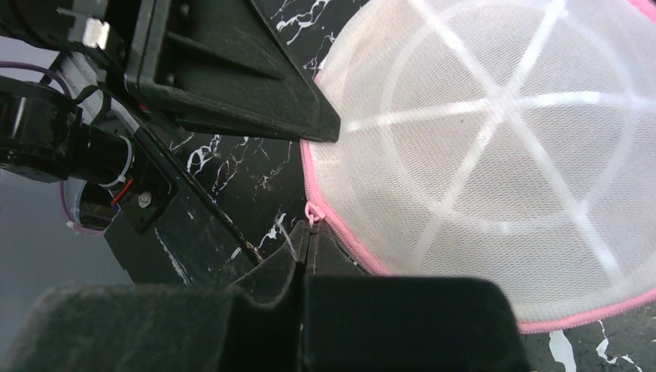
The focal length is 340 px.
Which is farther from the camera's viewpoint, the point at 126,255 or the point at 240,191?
the point at 126,255

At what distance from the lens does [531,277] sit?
0.12m

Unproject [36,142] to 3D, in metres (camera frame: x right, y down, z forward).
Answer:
(-0.261, -0.042, 0.297)

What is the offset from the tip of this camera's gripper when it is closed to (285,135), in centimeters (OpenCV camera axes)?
(-1.2, -4.2, 0.5)

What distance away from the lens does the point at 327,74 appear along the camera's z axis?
0.522ft

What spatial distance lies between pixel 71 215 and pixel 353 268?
0.50 metres

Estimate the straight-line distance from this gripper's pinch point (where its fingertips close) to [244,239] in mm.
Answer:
186

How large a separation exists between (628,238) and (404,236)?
2.87 inches

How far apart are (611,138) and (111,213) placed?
0.47m

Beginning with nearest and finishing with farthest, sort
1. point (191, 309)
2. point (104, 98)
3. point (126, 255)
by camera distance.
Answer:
point (191, 309), point (126, 255), point (104, 98)

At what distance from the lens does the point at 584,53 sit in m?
0.12

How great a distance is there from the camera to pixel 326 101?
15.3 cm

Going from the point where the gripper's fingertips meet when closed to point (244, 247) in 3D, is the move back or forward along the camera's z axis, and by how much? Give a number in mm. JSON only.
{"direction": "forward", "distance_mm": 169}

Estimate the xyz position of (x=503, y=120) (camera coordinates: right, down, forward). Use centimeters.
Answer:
(6.4, -2.5, 12.2)

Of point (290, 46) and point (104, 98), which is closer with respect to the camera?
point (290, 46)

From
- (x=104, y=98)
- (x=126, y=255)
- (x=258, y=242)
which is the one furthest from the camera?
(x=104, y=98)

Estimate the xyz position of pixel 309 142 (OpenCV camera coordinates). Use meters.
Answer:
(-0.009, -0.022, 0.157)

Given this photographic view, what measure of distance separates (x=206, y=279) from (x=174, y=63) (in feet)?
0.80

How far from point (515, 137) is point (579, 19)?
0.156ft

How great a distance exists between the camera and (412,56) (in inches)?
5.42

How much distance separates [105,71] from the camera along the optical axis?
122 mm

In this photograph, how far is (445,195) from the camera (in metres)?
0.13

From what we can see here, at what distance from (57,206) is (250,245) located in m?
0.34

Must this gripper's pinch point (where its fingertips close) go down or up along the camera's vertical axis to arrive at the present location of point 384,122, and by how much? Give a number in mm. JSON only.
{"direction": "up", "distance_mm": 45}

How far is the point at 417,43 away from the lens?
0.451ft

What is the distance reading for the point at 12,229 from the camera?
503 mm

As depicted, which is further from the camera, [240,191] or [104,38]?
[240,191]
